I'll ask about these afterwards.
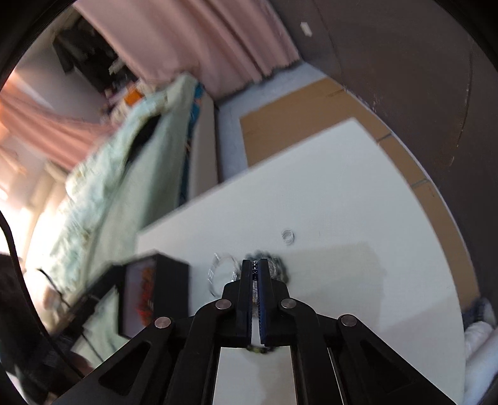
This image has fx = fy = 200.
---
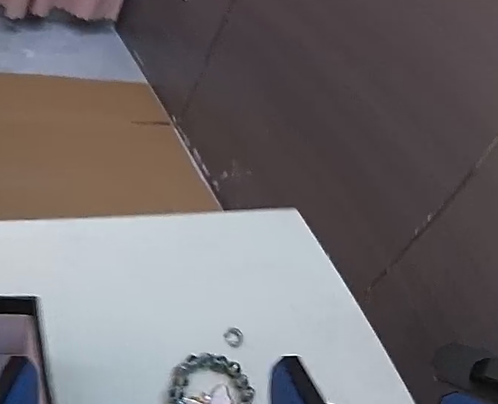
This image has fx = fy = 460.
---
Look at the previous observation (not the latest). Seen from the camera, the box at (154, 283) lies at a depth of 19.1 cm.
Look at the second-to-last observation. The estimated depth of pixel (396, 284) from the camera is 11.5 cm.
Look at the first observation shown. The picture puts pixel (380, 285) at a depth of 12.3 cm.
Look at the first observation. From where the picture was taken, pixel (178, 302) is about 20.8 cm away.
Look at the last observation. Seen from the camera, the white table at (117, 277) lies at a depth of 29.7 cm.
